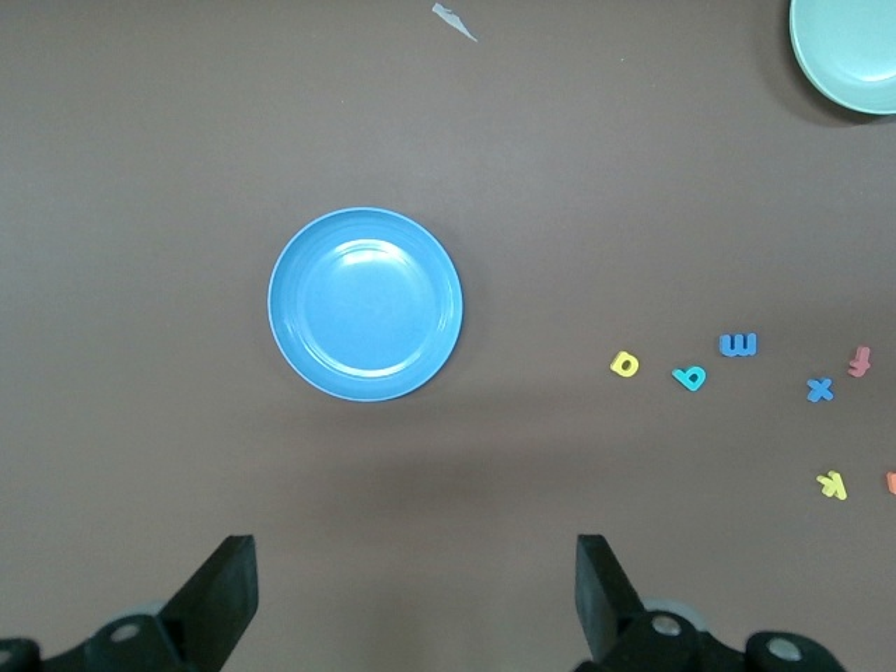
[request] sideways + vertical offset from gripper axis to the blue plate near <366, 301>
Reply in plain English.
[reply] Aligning the claw with the blue plate near <366, 301> in the end effector's frame takes 8.1 cm left and 6.9 cm up.
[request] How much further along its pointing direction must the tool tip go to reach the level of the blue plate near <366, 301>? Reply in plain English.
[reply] The axial distance from the jaws to the blue plate near <366, 301> is 41.2 cm.
